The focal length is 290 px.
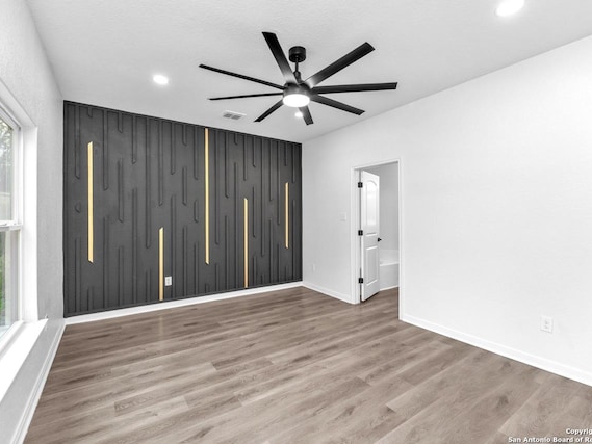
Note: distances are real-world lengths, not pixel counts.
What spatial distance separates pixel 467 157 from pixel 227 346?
3209 millimetres

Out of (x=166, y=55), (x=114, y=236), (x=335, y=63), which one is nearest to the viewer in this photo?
(x=335, y=63)

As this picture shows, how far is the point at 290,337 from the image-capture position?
3.21 m

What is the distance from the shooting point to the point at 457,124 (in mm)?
3195

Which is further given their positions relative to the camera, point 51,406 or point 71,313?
point 71,313

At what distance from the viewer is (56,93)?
9.86 feet

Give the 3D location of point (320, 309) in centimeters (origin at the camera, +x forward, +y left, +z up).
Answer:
(421, -36, -127)

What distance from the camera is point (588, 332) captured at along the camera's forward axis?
2.37 meters

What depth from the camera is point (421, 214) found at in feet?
11.6

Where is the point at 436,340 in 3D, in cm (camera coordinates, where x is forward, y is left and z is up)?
(316, -151, -128)

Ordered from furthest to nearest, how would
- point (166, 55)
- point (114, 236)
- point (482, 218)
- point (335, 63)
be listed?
point (114, 236) > point (482, 218) > point (166, 55) > point (335, 63)

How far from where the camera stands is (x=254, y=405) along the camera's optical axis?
2051 mm

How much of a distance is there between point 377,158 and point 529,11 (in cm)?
214

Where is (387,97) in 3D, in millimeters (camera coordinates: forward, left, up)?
(3458, -1079, 1477)

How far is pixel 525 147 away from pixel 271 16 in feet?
8.19

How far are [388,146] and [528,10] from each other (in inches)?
76.4

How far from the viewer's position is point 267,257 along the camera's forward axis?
16.9 ft

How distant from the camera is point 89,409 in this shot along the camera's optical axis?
1972 mm

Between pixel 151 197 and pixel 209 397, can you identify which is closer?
pixel 209 397

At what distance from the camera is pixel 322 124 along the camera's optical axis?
14.6 ft

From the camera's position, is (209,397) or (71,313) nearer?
(209,397)

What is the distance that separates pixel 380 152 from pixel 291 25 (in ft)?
7.47

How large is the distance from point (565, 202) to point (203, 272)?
429 cm
